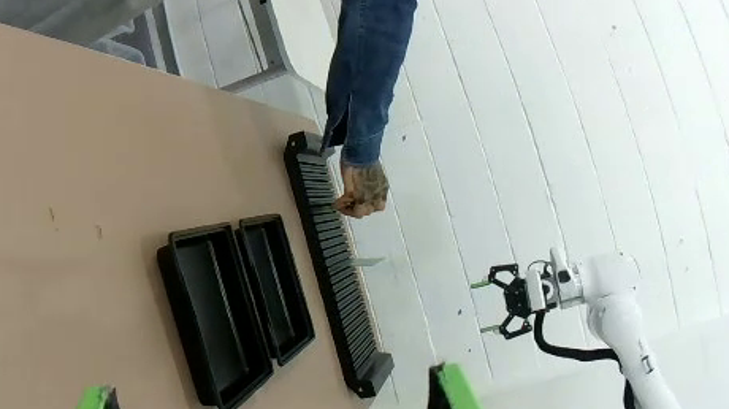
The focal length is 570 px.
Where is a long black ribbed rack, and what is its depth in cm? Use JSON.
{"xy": [365, 365], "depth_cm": 100.9}
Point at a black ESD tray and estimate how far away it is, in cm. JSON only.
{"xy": [200, 262], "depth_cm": 63.6}
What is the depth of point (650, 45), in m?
1.705
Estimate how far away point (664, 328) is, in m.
1.711
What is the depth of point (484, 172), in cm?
196.4
